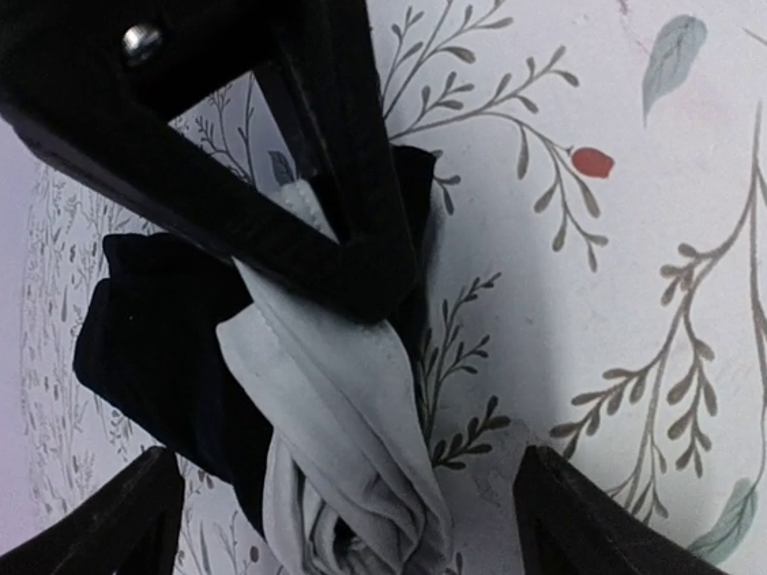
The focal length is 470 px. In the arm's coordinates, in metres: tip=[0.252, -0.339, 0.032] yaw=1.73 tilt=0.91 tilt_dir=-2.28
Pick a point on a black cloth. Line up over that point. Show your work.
Black cloth: at (149, 353)
Going straight down, the gripper lands at: (350, 476)
Offset right in the picture ≈ -0.120 m
Offset up in the picture ≈ 0.023 m
Picture right, in the arm's axes = (cos(yaw), sin(yaw)) = (cos(1.73), sin(1.73)) = (-0.159, 0.987)
Picture up, in the arm's axes = (-sin(yaw), cos(yaw)) = (-0.987, -0.159)
Move = offset right × picture right + offset up × picture up = -0.120 × (-0.159, 0.987) + 0.023 × (-0.987, -0.159) = (-0.004, -0.122) m
Goal = tip + move = (0.252, -0.339) + (-0.004, -0.122) = (0.248, -0.461) m
Distance to move = √((-0.004)² + (-0.122)²) = 0.122 m
Lined up already (within 0.02 m)? 0.122 ≥ 0.02, so no
